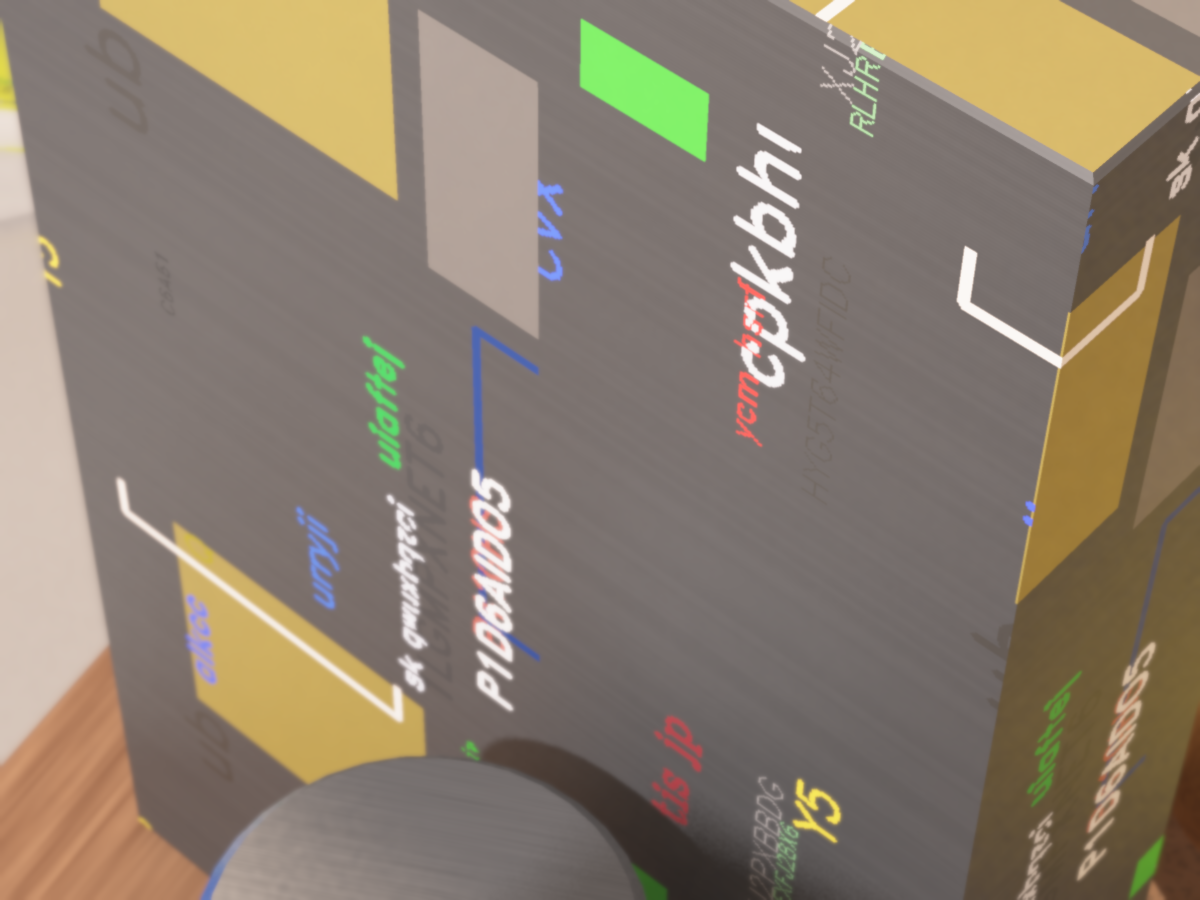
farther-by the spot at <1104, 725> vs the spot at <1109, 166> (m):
0.104
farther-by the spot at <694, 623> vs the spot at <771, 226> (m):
0.063
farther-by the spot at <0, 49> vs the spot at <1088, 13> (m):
1.454
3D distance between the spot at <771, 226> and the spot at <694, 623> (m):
0.080
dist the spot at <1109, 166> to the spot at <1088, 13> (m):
0.024
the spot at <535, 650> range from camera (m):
0.449
